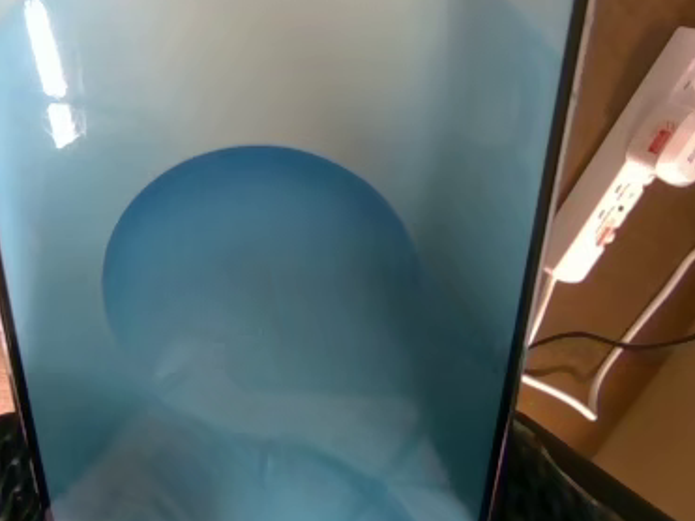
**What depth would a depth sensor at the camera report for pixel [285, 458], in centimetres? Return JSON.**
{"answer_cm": 9.0}

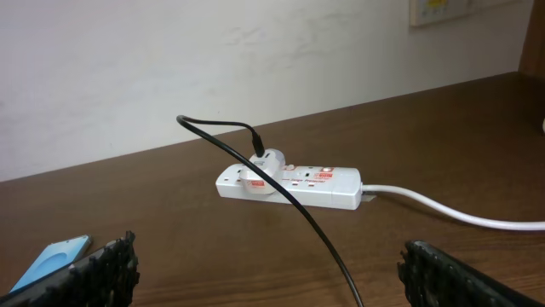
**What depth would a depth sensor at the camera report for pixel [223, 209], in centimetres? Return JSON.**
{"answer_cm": 39.5}

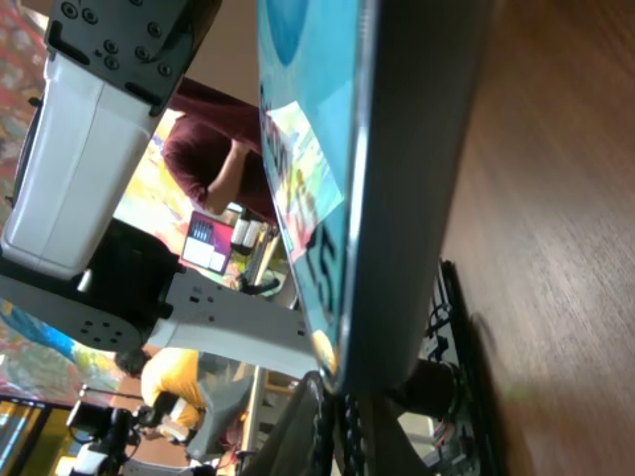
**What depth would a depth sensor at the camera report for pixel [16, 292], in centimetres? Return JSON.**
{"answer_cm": 31.9}

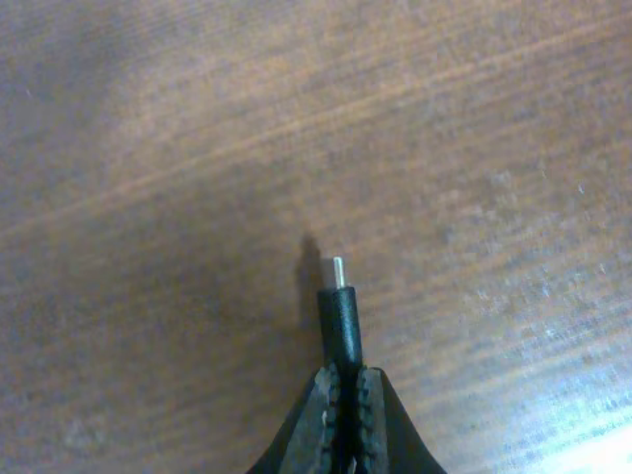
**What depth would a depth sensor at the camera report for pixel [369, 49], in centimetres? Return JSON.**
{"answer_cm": 11.1}

